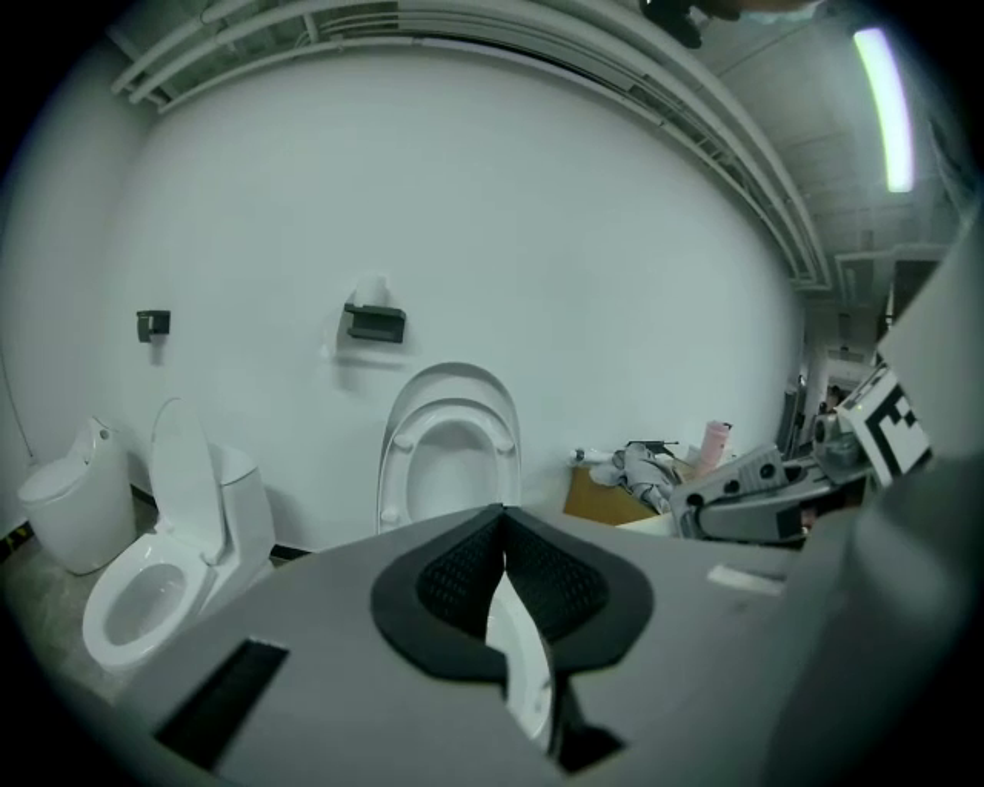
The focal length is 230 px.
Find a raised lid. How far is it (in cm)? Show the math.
Location: (451, 437)
Edges: (381, 448), (518, 444)
Size in the image = √((518 - 381)² + (448 - 444)²) = 137 px
Actual size ≈ 33.1 cm
Depth = focal length · actual size / size in the image = 230 · 33.1 / 137 = 55.6 cm
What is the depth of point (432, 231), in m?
0.687
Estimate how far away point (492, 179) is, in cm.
68.9
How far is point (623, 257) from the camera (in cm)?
84.8
